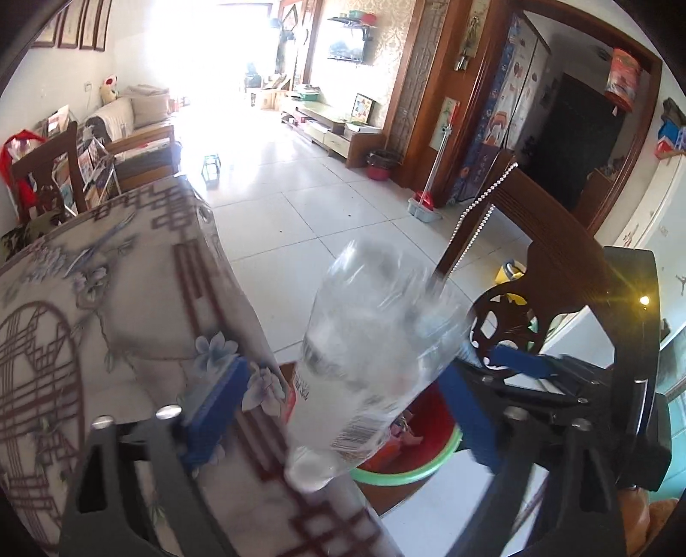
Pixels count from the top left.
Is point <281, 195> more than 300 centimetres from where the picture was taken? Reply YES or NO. NO.
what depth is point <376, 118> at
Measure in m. 2.245 metres.
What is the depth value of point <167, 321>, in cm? 26.7 centimetres.
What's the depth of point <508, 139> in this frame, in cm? 198.0 centimetres.
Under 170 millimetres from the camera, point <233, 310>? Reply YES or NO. NO.
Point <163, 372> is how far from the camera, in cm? 22.7 centimetres.
